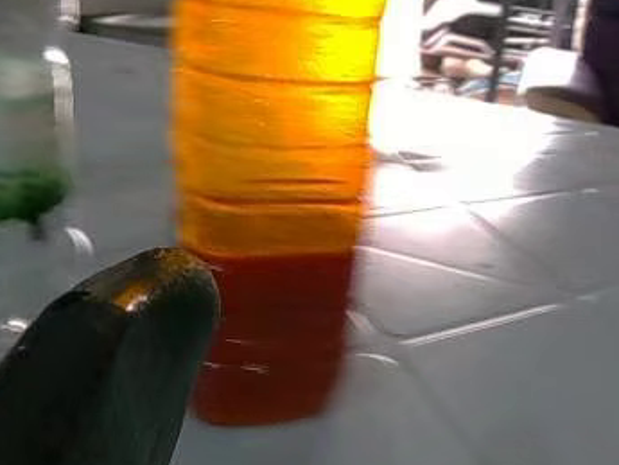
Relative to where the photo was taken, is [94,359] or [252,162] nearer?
[94,359]

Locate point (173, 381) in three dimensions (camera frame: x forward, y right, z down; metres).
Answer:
(0.087, -0.016, 0.018)

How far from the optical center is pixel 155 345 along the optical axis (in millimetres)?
81

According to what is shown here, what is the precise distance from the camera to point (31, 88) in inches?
8.38

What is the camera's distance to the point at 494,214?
39.9 centimetres

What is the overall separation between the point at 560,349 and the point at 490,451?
7.3 cm

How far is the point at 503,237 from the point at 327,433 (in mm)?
186

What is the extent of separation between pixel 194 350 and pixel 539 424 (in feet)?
0.53

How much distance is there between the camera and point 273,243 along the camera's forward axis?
20.1 centimetres

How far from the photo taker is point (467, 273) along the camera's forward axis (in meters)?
0.33

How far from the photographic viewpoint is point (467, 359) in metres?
0.26

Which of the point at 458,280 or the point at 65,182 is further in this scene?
the point at 458,280

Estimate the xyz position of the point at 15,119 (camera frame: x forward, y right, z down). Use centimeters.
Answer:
(21.1, -8.1, -3.1)

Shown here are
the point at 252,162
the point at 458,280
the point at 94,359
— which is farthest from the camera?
the point at 458,280

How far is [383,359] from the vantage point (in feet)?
0.84

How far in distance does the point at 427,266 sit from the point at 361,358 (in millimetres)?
88

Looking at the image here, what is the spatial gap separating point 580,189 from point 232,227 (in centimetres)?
31.4

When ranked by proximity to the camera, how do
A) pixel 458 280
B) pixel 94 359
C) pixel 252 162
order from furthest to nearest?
pixel 458 280 → pixel 252 162 → pixel 94 359

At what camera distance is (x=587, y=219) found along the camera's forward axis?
1.304ft

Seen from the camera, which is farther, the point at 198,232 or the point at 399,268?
the point at 399,268

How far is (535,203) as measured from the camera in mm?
418

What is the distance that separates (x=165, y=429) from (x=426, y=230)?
29.9 centimetres

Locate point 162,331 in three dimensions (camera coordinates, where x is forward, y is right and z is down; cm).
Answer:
(8.4, -1.6, 1.1)
